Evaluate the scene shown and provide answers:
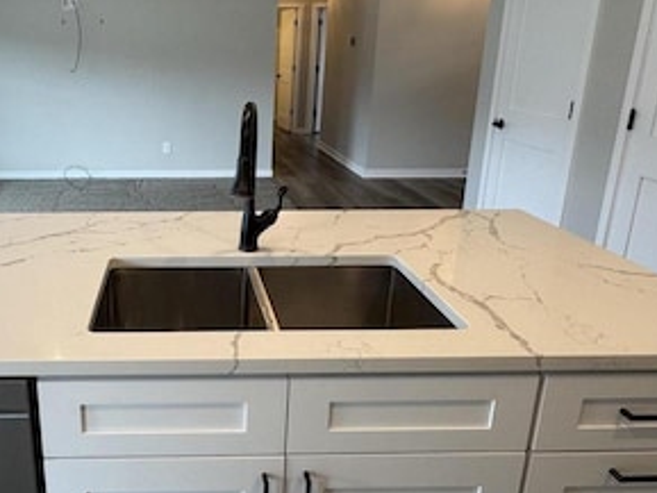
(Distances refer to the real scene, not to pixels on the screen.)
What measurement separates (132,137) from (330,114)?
289 centimetres

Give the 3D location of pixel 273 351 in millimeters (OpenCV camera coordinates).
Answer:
(-109, 179, 1007)

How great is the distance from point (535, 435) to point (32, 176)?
224 inches

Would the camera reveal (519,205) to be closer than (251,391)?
No

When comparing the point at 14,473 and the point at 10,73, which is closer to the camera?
the point at 14,473

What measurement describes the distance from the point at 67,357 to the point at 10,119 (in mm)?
5451

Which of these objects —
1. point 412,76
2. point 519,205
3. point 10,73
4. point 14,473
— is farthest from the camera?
point 412,76

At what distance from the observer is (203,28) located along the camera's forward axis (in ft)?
18.2

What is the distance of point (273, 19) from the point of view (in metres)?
5.70

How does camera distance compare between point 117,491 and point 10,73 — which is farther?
point 10,73

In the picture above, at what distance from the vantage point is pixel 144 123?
569 cm

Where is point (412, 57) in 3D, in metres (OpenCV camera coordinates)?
(0.75, -1.94, 6.08)

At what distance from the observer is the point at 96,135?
18.3ft

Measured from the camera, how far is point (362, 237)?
5.49ft

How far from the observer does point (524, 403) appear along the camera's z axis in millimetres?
1160

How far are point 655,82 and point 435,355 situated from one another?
2347 mm

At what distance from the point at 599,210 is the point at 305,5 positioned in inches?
271

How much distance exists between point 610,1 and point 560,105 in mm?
568

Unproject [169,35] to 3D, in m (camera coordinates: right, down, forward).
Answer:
(-1.65, -2.18, 5.48)

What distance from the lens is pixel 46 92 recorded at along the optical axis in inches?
208

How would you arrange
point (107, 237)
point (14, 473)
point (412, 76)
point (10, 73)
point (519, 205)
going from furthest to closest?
point (412, 76), point (10, 73), point (519, 205), point (107, 237), point (14, 473)

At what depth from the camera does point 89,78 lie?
537 cm

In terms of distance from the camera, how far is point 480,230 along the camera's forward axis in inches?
72.2
